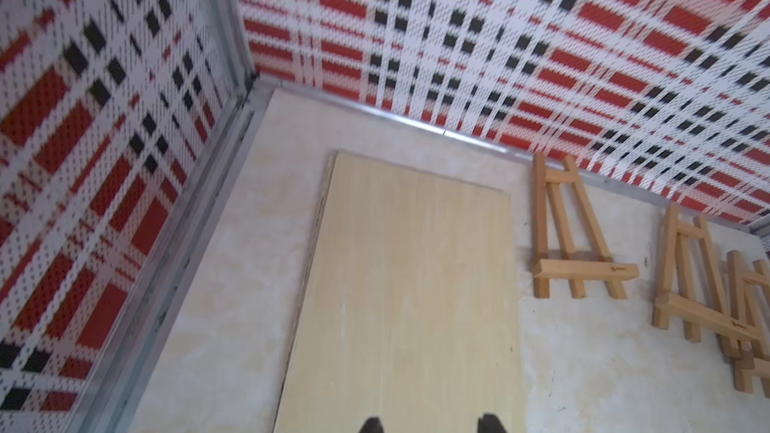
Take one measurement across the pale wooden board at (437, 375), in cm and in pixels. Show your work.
Physical size ≈ 30.0 cm
Edge pixels: (294, 344), (521, 394)
Size in the image = sqrt((521 - 294)^2 + (394 - 344)^2) = 232 px
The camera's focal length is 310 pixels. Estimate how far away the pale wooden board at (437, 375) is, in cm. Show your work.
Distance = focal length * physical size / size in the image = 310 * 30.0 / 232 = 40.1 cm
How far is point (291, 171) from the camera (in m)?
0.48
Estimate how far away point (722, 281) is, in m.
0.66
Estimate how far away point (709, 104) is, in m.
0.56
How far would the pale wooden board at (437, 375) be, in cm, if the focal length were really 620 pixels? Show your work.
Distance = focal length * physical size / size in the image = 620 * 30.0 / 232 = 80.2 cm
